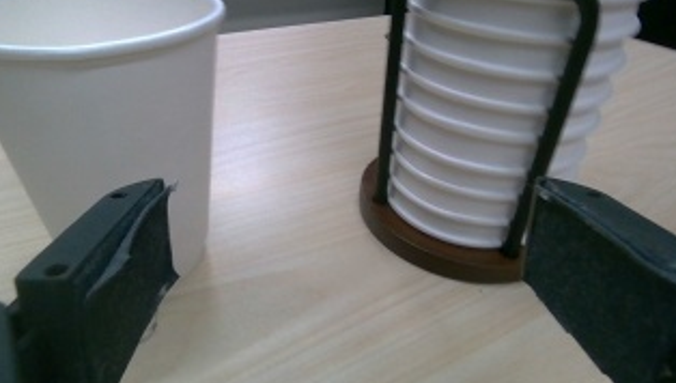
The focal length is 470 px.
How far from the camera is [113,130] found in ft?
0.46

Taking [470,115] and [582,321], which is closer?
[582,321]

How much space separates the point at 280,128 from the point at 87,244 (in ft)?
0.84

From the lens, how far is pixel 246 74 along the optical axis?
1.296 ft

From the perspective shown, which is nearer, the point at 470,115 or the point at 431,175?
the point at 470,115

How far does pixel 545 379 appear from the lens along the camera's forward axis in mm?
177

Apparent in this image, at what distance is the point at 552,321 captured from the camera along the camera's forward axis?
200 millimetres

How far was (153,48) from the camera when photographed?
0.430 feet

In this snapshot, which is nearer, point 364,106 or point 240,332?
point 240,332

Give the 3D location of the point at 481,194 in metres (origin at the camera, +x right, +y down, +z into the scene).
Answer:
(0.058, 0.001, 0.198)

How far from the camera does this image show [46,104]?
0.421ft

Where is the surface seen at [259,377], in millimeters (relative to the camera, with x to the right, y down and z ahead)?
(-28, 66, 166)

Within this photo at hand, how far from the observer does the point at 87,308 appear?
0.06 meters

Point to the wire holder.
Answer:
(491, 78)

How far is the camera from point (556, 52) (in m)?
0.16

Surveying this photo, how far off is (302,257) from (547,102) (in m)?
0.12

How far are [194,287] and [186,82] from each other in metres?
0.09

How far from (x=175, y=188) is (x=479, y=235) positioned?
130mm
